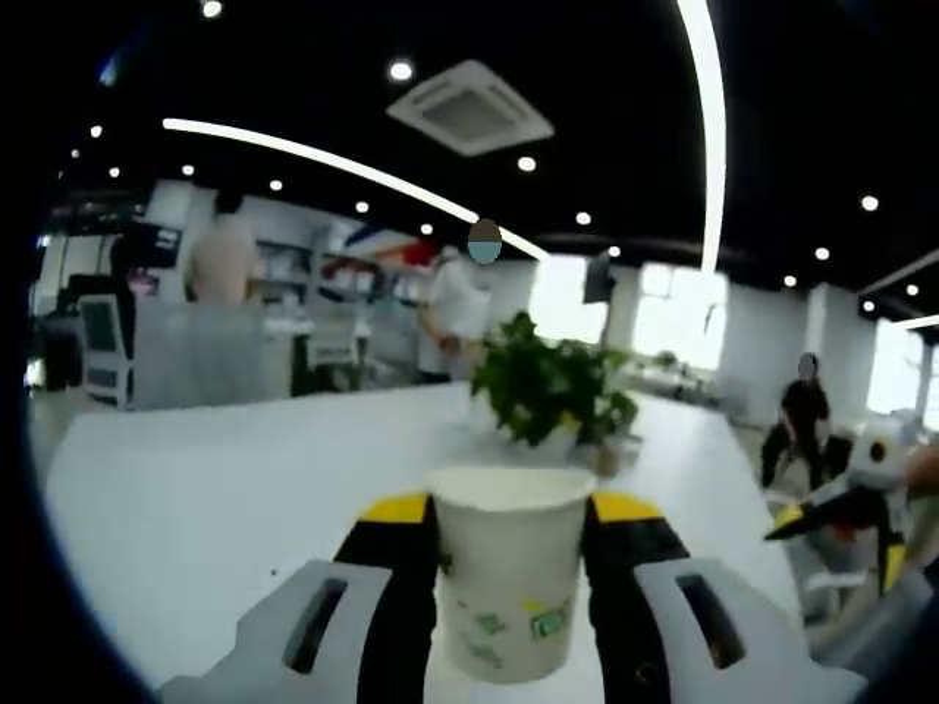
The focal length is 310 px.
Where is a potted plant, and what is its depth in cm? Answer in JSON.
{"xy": [543, 387], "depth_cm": 56.7}
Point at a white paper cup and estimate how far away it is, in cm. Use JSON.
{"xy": [509, 521], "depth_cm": 7.8}
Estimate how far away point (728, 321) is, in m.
4.18
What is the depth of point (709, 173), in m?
1.71
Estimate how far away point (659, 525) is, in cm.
7.4
